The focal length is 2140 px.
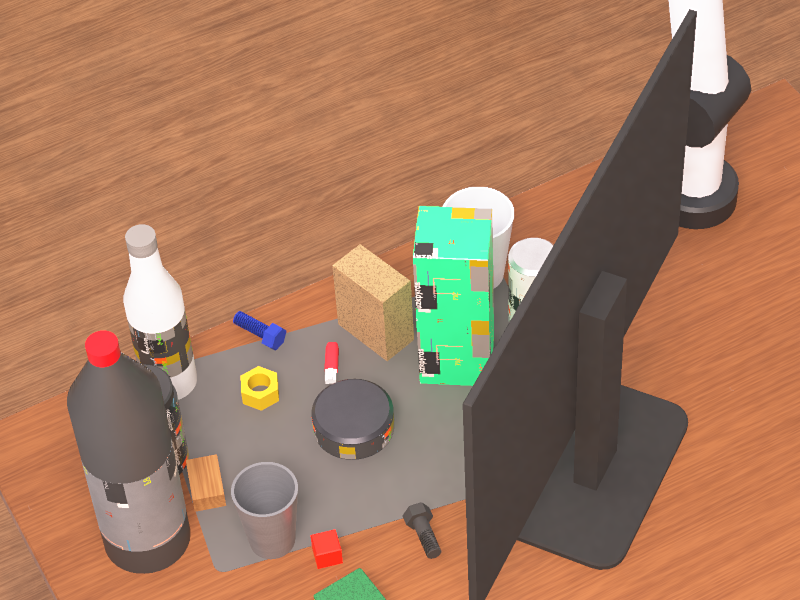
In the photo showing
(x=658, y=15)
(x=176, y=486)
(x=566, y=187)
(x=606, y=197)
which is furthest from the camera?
(x=658, y=15)

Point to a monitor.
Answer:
(581, 360)

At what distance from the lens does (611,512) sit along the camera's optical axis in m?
2.147

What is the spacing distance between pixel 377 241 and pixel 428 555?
135.5 cm

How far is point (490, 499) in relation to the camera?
1.888 m

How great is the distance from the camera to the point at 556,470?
218.3cm

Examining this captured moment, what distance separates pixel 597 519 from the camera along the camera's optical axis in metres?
2.142

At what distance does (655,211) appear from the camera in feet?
6.999

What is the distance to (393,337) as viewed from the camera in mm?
2277

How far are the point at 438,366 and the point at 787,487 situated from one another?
1.248ft

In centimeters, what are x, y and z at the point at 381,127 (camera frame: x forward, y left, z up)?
(359.2, 3.1, 28.9)

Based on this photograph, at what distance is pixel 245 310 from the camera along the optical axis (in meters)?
3.346

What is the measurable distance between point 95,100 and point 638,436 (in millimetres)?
1716

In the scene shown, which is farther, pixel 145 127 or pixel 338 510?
pixel 145 127

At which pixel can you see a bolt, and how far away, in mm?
[423, 528], 2132 mm

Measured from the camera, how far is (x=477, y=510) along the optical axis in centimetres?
185.8

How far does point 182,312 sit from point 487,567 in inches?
17.71

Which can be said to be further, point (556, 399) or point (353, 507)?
point (353, 507)

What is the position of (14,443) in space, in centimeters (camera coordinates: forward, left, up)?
(224.7, 40.4, -15.1)
